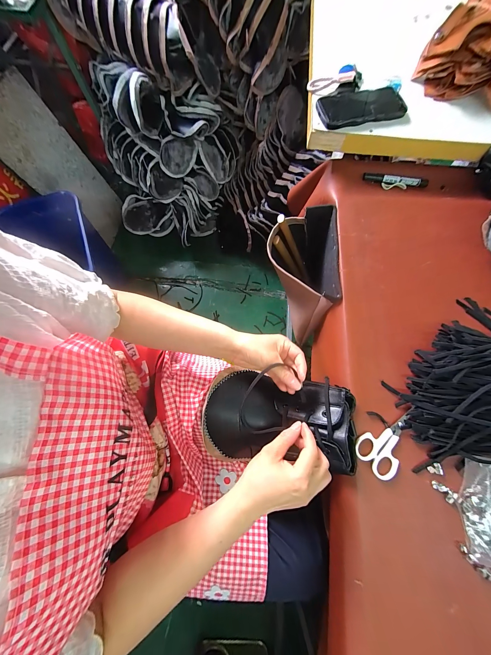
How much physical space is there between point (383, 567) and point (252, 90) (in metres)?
1.242

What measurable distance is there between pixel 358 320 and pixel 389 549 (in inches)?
12.68

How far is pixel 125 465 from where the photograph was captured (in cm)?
25.0

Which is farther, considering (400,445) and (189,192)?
(189,192)

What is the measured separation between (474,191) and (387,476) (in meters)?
0.590

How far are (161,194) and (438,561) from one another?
1293mm

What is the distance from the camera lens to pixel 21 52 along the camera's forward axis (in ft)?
2.944

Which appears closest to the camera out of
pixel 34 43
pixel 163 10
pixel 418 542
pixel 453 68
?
pixel 418 542

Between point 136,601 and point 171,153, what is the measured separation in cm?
127.5

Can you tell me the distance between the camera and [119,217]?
1260 millimetres

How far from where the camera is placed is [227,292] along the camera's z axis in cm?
119.0

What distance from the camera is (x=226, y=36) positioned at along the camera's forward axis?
0.740 metres

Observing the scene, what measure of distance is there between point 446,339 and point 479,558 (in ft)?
0.935

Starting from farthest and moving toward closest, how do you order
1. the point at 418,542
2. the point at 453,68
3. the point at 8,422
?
the point at 453,68 → the point at 418,542 → the point at 8,422

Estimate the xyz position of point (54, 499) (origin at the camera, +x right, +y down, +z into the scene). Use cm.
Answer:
(-14.7, 13.2, 18.4)

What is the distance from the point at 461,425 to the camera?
13.46 inches

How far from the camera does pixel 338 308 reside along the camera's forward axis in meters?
0.428

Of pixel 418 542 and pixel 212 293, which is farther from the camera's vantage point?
pixel 212 293

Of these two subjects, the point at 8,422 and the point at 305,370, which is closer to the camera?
the point at 8,422

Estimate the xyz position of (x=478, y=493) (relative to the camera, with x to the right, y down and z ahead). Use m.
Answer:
(0.320, 0.228, 0.329)

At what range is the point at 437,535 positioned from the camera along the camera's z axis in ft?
1.047

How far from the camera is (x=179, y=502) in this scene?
14.70 inches

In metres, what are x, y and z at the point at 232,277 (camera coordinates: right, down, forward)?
(-0.069, -0.259, 1.234)
